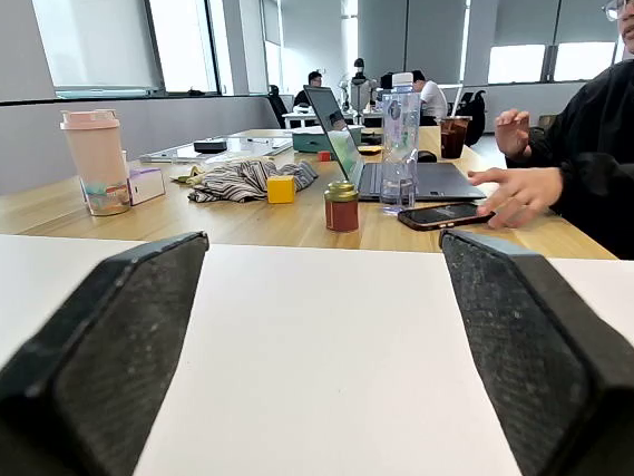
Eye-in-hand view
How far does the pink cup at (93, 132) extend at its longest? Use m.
close to 0.182 m
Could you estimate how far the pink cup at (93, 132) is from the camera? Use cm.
The pink cup at (93, 132) sits about 59.1 cm away.
